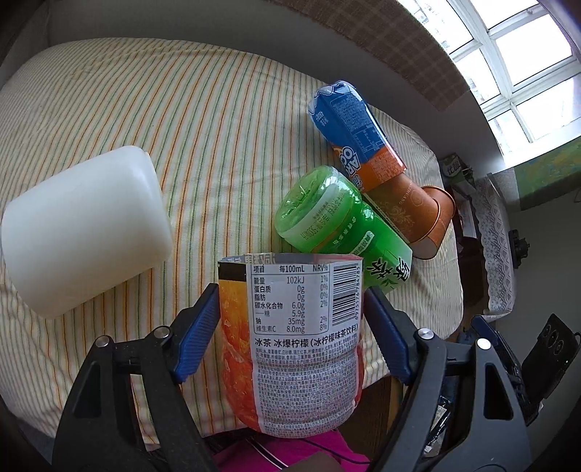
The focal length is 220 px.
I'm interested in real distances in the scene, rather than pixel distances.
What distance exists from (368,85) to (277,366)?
0.522 m

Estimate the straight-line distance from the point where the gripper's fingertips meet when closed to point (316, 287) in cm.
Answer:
5.0

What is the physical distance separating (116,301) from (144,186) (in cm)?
9.0

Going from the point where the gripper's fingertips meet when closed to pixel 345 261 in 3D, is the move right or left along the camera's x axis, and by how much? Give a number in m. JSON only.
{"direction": "right", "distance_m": 0.023}

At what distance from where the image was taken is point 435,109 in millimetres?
444

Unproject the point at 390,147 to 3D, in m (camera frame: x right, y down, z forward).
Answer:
(0.101, -0.085, 0.203)

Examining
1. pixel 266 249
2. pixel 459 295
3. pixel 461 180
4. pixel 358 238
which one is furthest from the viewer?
pixel 461 180

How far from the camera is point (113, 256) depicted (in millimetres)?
77

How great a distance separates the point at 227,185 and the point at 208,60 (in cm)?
17.4

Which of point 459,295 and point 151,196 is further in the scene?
point 459,295

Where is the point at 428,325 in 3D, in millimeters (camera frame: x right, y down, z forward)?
(209, 144, 273)

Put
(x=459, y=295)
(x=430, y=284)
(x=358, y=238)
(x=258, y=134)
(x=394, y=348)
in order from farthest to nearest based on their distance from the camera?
(x=459, y=295) > (x=430, y=284) > (x=258, y=134) > (x=358, y=238) > (x=394, y=348)

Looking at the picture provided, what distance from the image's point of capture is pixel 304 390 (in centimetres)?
7.7

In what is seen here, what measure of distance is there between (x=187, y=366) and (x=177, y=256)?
93 mm

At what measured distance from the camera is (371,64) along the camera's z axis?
340mm

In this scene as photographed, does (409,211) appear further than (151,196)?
Yes

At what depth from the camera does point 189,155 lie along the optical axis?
0.538 ft

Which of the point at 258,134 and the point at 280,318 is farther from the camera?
the point at 258,134

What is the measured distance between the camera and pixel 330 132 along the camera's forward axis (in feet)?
0.723

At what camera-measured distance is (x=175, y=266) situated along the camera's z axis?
0.140m

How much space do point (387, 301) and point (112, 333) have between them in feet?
0.558

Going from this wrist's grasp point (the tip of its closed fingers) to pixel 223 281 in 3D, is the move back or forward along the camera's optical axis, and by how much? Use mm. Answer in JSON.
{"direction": "back", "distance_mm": 34}

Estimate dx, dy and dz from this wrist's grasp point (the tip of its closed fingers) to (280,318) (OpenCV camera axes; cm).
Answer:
(-0.4, -0.1, -4.9)

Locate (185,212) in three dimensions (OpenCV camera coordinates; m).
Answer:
(-0.078, -0.013, 0.153)

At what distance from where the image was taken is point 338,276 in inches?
3.49

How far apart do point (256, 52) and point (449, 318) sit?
1.966 feet

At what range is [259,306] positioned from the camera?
0.084 meters
